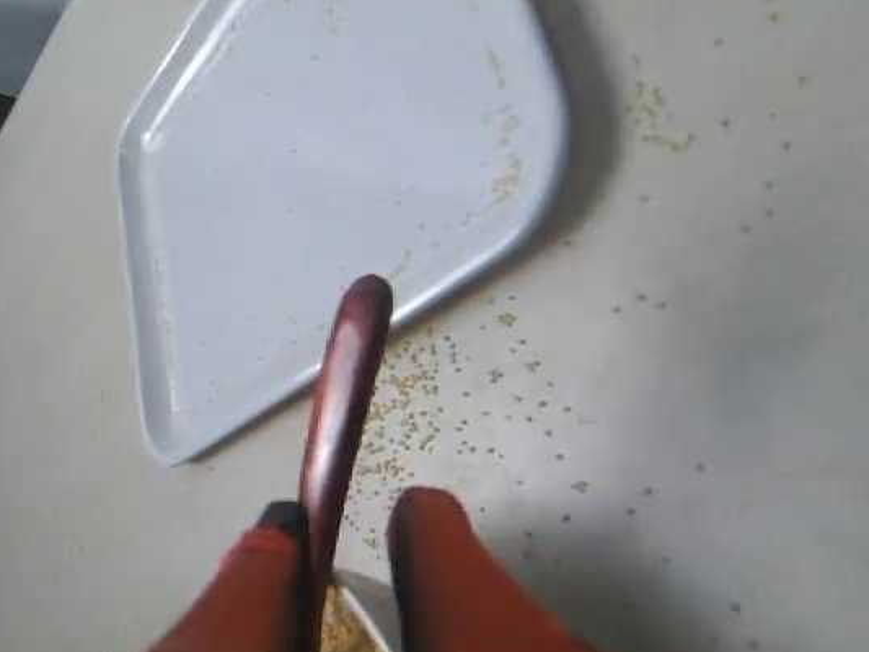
**To point directly at the tray at pixel (325, 136), which way does the arm need to shift in the wrist camera view, upward or downward?**
up

**How much distance separates the camera from the tray at pixel (325, 136)? Give it in inches. A rough figure will do.**
12

